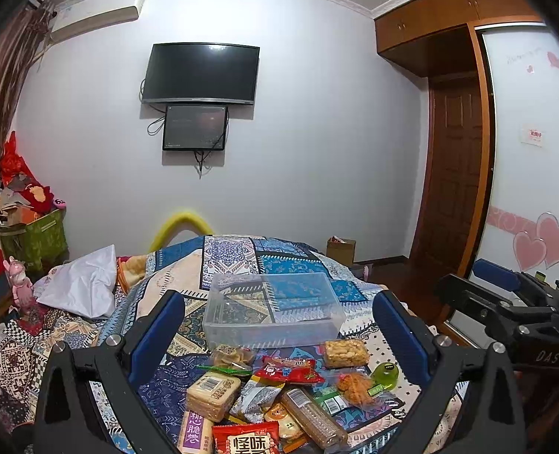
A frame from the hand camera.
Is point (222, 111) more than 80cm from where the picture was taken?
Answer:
Yes
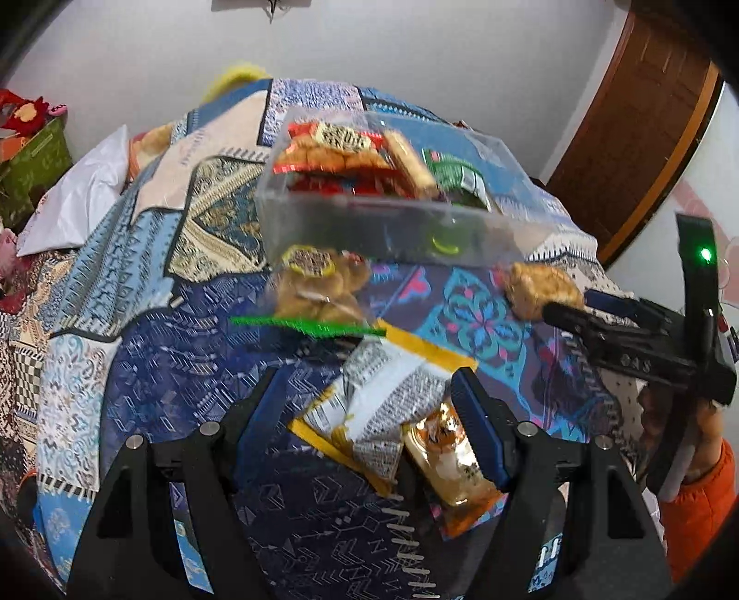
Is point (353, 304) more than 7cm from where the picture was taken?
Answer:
Yes
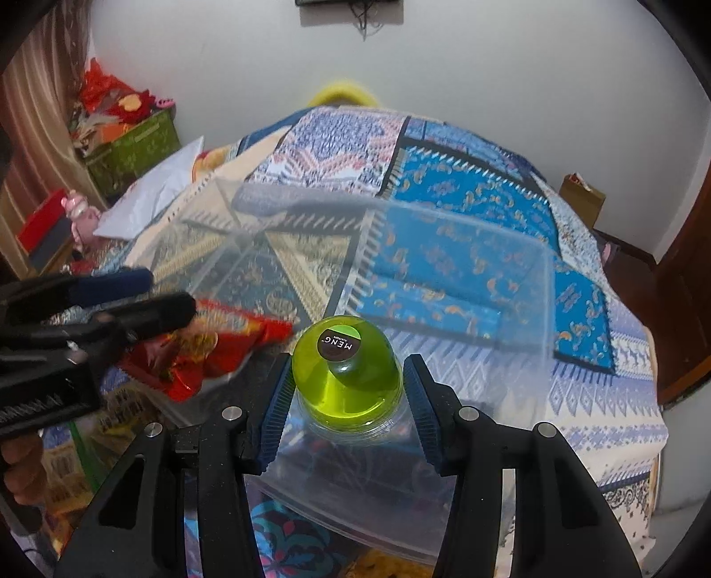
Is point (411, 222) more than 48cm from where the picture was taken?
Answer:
No
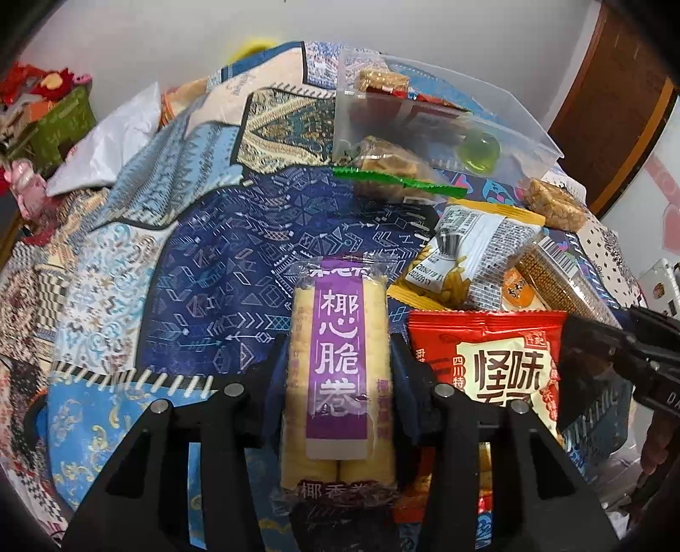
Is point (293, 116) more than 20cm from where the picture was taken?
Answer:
Yes
